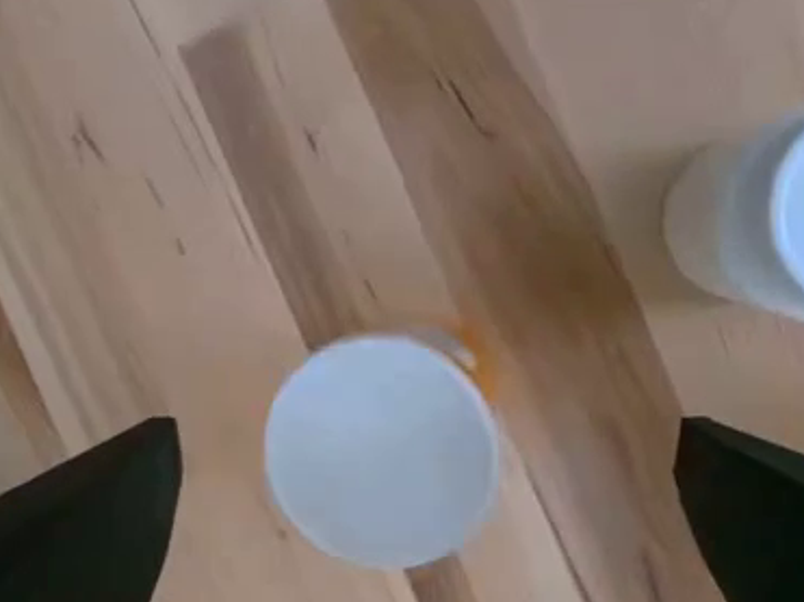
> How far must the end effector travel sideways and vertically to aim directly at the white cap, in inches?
Left 0.3 inches, then down 0.5 inches
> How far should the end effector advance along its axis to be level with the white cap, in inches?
0.8 inches
